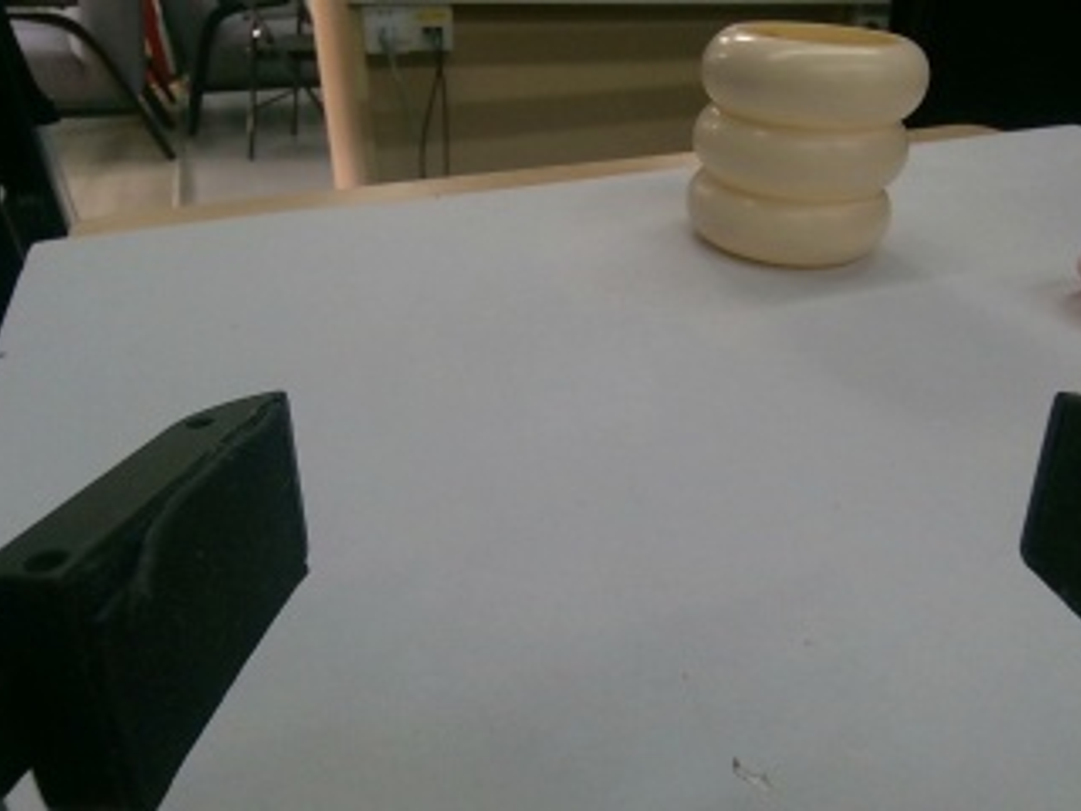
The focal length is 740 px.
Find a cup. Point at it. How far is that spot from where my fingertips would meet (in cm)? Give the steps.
Where the fingertips would meet: pixel (649, 418), depth ≈ 11.2 cm
Cup: pixel (805, 143), depth ≈ 32.6 cm
Forward = object depth − fingertip depth = 32.6 − 11.2 = 21.4 cm
Right of the fingertips ≈ 8.9 cm
Down from the fingertips ≈ -11.9 cm
Distance = √(forward² + right² + down²) = √(21.4² + 8.9² + (-11.9)²) = 26.1 cm
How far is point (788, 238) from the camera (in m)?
0.349
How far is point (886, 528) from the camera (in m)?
0.210
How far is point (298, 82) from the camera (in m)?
3.011
